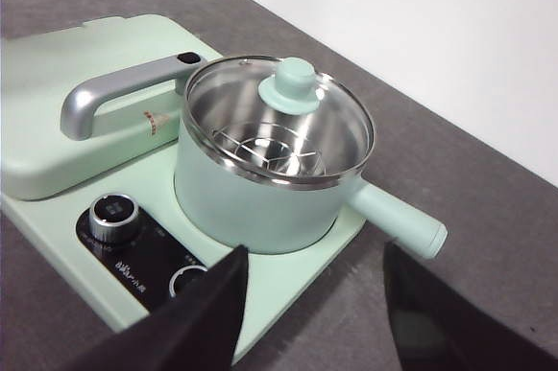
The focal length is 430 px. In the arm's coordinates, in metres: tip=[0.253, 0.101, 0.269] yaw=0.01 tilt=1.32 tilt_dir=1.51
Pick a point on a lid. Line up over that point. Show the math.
Lid: pixel (279, 124)
Spot straight below the gripper: below the picture
Error right in the picture ≈ -0.002 m
Error up in the picture ≈ 0.264 m
Picture right, in the arm's axes = (cos(yaw), sin(yaw)) = (cos(0.01), sin(0.01)) = (1.000, 0.010)
Picture up, in the arm's axes = (-sin(yaw), cos(yaw)) = (-0.010, 1.000)
Move = error right × picture right + error up × picture up = -0.002 × (1.000, 0.010) + 0.264 × (-0.010, 1.000) = (-0.005, 0.264) m
New position = tip + move = (0.253, 0.101) + (-0.005, 0.264) = (0.248, 0.365) m
Distance to move = √((-0.005)² + 0.264²) = 0.264 m
Already lined up (within 0.02 m)? 0.264 ≥ 0.02, so no
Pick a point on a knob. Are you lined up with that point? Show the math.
Knob: pixel (293, 83)
Spot straight below the gripper: below the picture
Error right in the picture ≈ -0.003 m
Error up in the picture ≈ 0.214 m
Picture right, in the arm's axes = (cos(yaw), sin(yaw)) = (cos(0.01), sin(0.01)) = (1.000, 0.010)
Picture up, in the arm's axes = (-sin(yaw), cos(yaw)) = (-0.010, 1.000)
Move = error right × picture right + error up × picture up = -0.003 × (1.000, 0.010) + 0.214 × (-0.010, 1.000) = (-0.005, 0.214) m
New position = tip + move = (0.253, 0.101) + (-0.005, 0.214) = (0.248, 0.315) m
Distance to move = √((-0.005)² + 0.214²) = 0.214 m
Lined up (within 0.02 m)? 0.214 ≥ 0.02, so no
